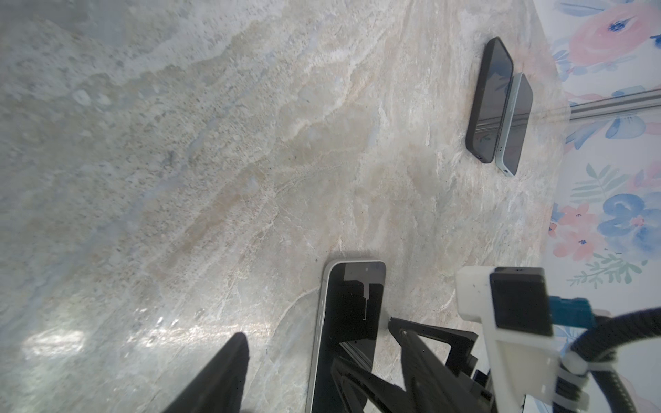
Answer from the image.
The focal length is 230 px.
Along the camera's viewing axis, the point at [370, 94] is 20.9 cm out.
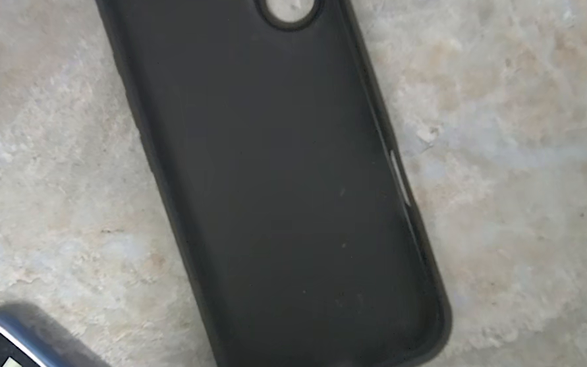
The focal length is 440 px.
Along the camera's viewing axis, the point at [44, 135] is 14.1 cm out.
